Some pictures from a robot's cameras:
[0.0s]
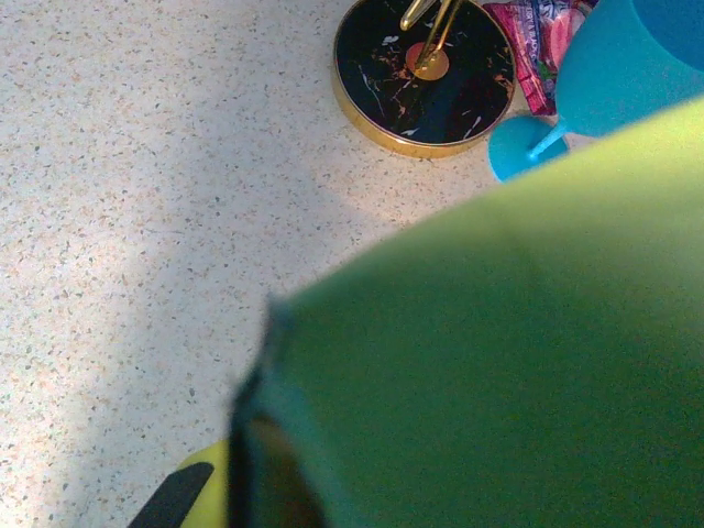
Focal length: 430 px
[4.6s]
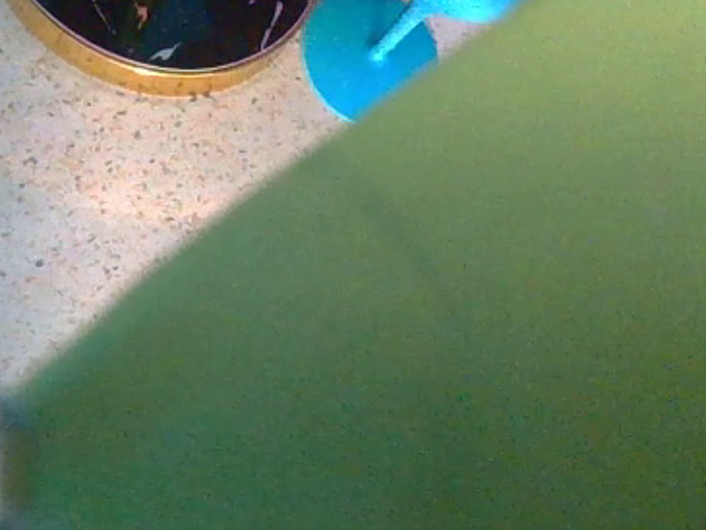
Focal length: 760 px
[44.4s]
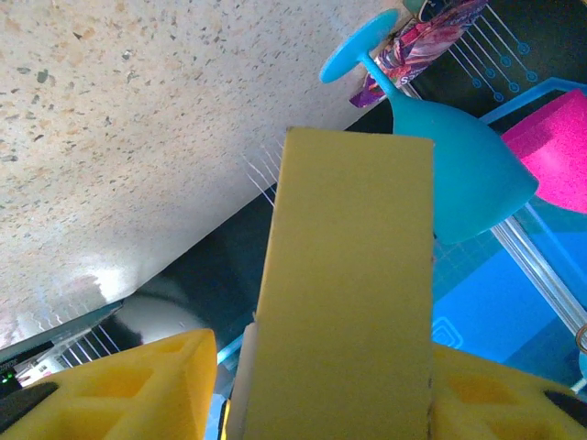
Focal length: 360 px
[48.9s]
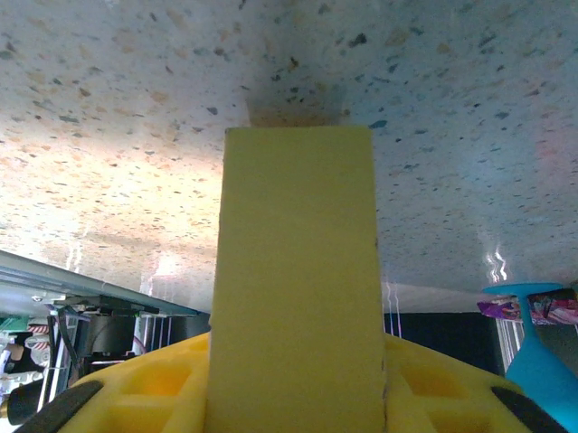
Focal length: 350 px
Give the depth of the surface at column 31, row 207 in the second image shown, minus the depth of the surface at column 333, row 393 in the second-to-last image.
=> 24.4 centimetres
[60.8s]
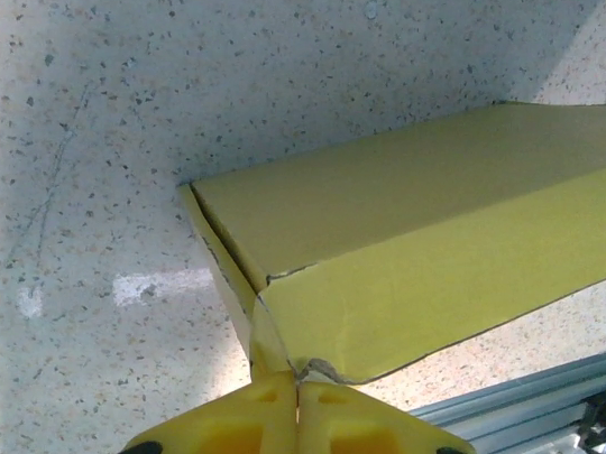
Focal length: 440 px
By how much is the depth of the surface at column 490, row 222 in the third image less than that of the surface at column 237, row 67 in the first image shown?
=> 10.3 centimetres
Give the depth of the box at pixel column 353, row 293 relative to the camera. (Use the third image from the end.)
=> approximately 6.3 centimetres
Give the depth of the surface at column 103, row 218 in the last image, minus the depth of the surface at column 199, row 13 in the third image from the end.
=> 8.3 centimetres
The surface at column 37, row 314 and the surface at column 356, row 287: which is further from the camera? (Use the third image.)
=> the surface at column 37, row 314
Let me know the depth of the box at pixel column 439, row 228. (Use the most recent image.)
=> approximately 11.6 centimetres
